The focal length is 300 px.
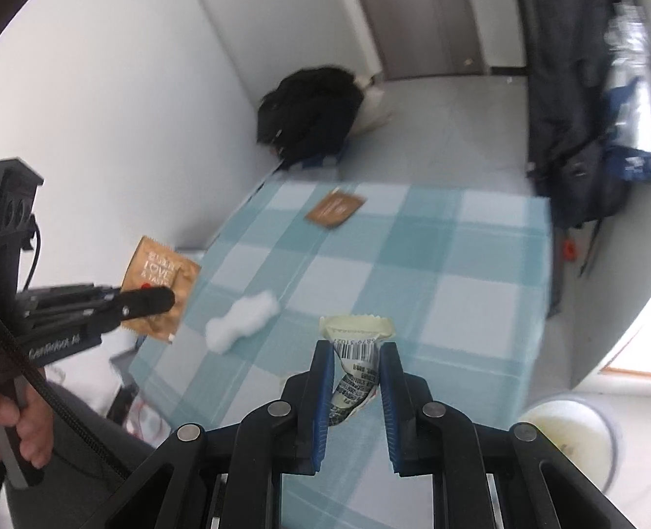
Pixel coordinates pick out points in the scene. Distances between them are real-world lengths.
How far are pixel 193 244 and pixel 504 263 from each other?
1.129 metres

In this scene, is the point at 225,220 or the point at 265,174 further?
the point at 265,174

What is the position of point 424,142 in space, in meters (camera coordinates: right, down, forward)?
(0.448, -0.572, 1.258)

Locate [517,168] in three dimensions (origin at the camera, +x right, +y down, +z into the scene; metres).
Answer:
(0.715, -0.373, 0.927)

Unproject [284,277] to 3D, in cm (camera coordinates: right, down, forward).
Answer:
(-4.7, 1.5, 34.7)

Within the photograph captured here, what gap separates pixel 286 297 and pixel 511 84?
2.142 m

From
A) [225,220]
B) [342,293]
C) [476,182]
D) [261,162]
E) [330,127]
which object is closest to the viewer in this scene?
[342,293]

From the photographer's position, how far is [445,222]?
302 millimetres

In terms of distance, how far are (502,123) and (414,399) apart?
155.4 cm

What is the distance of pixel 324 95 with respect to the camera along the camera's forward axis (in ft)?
3.560

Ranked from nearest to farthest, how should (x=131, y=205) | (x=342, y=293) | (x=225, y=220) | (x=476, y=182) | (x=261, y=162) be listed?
(x=342, y=293)
(x=131, y=205)
(x=476, y=182)
(x=225, y=220)
(x=261, y=162)

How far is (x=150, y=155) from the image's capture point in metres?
0.907

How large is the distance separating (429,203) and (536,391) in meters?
0.483

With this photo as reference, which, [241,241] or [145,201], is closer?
[241,241]

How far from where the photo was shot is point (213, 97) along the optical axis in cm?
105.5

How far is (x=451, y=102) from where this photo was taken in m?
1.498

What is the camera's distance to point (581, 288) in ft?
1.653

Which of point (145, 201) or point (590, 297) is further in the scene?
point (145, 201)

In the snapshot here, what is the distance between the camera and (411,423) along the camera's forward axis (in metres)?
0.071

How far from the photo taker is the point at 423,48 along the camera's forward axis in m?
1.816

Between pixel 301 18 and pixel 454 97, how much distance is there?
1073mm

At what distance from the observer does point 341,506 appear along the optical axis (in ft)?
0.543

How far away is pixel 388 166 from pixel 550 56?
1010mm
